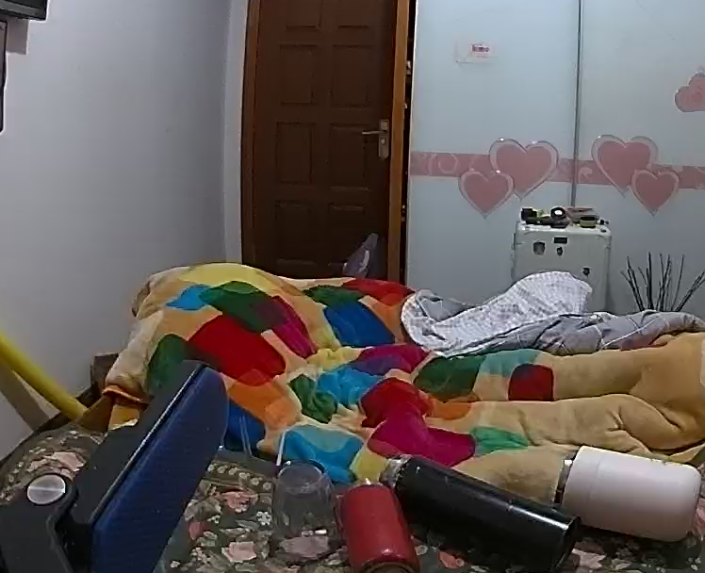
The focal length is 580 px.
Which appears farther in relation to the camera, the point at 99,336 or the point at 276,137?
the point at 276,137

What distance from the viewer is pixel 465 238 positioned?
93.86 inches

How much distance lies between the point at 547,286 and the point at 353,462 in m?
0.704

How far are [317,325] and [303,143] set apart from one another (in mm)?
1951

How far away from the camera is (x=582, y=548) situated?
19.93 inches

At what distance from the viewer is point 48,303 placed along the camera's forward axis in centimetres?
166.1

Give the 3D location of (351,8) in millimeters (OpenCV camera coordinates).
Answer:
(-48, -1424, 2771)

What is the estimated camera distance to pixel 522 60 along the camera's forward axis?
215.6 centimetres

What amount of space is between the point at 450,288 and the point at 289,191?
1.104m

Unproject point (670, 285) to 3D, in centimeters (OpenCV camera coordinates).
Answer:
(134.2, 2.4, 221.0)

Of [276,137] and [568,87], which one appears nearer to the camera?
[568,87]

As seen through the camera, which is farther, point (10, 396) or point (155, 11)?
point (155, 11)

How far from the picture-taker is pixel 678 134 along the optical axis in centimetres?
209.7

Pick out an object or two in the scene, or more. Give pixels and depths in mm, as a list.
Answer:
- small red-and-white sticker [472, 50]: 2185 mm

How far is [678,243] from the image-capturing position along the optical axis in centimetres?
219.6

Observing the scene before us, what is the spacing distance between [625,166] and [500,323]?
4.453 feet

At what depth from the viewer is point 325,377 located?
111.5cm

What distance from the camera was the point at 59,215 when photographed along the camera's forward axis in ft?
5.577
